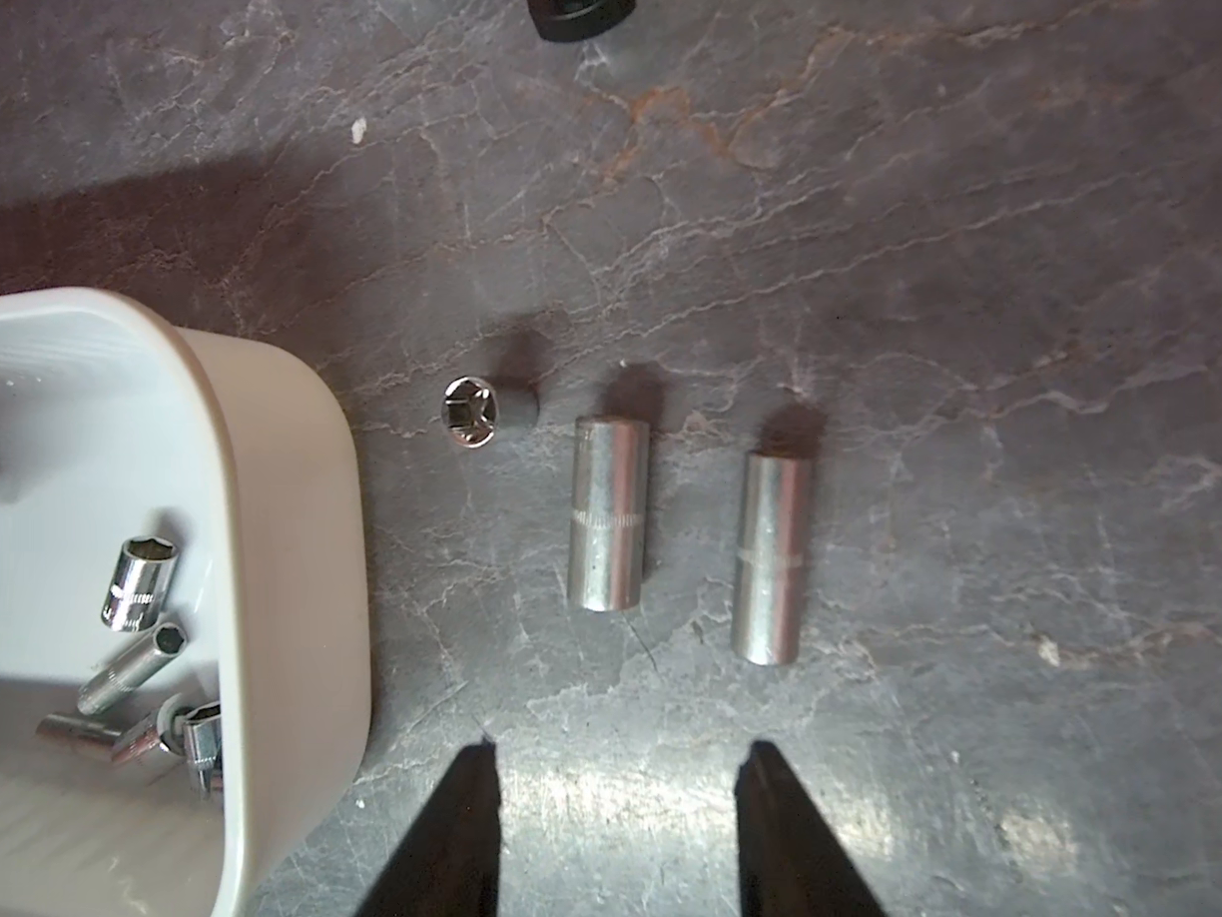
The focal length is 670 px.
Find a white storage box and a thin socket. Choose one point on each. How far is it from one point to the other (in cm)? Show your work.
White storage box: at (57, 875), depth ≈ 20.5 cm
Thin socket: at (610, 443), depth ≈ 17.2 cm
Gap in the image plane ≈ 21.0 cm
Depth gap = 20.5 − 17.2 = 3.3 cm
Total distance = √(gap in the image plane² + depth gap²) = √(21.0² + 3.3²) = 21.3 cm
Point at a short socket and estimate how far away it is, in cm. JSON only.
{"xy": [144, 571], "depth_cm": 22.9}
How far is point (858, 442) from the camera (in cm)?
17.0
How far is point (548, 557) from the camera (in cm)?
19.7
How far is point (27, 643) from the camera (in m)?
0.265
